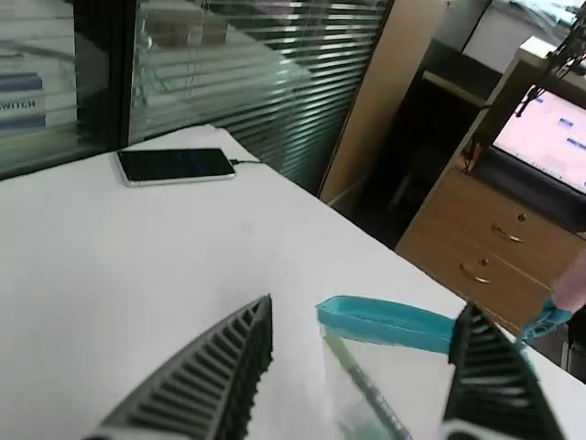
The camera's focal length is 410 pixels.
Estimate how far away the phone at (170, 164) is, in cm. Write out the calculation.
True size ≈ 16.8 cm
Edges: (122, 166), (230, 162)
Apparent size = √((230 - 122)² + (166 - 162)²) = 108 px
Depth = focal length · true size / apparent size = 410 · 16.8 / 108 = 63.8 cm
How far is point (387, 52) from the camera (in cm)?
119.6
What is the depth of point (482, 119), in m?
1.199
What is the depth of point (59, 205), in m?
0.518
